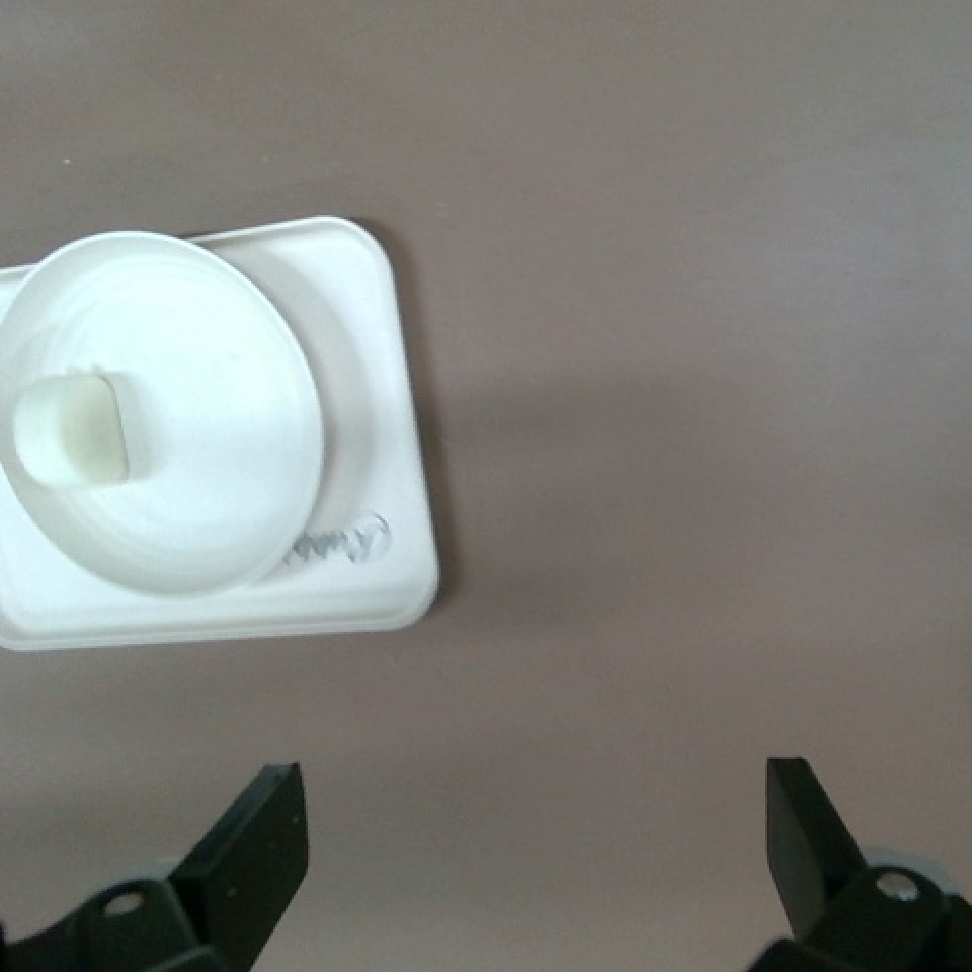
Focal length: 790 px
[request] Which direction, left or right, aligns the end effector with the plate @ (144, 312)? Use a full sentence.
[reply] To line up with the plate @ (144, 312), the gripper must shift left.
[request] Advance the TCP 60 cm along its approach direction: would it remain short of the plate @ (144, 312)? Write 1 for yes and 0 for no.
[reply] 0
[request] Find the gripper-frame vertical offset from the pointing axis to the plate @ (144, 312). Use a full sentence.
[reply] The up/down move of the end effector in its own frame that lines it up with the plate @ (144, 312) is 12.4 cm up.
